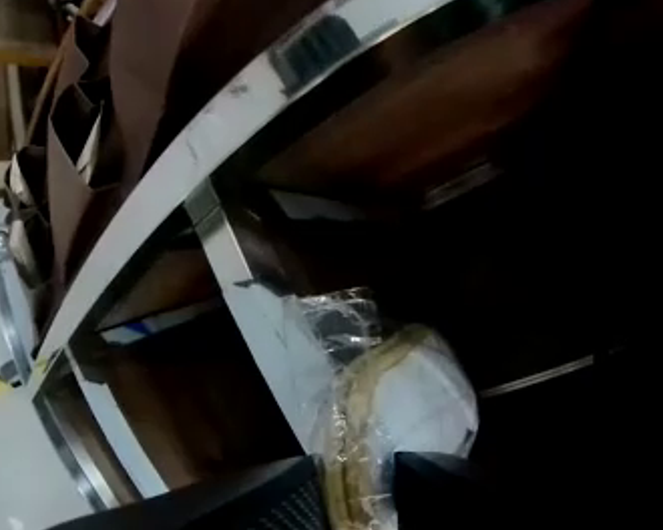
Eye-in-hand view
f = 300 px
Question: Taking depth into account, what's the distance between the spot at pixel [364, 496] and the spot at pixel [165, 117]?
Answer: approx. 7.3 inches

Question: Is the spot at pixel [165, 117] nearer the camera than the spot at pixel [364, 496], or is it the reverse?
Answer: the spot at pixel [364, 496]

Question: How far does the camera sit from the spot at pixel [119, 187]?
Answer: approx. 6.6 inches

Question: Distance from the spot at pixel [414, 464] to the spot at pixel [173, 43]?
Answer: approx. 7.5 inches

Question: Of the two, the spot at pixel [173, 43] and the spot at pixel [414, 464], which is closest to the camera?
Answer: the spot at pixel [414, 464]

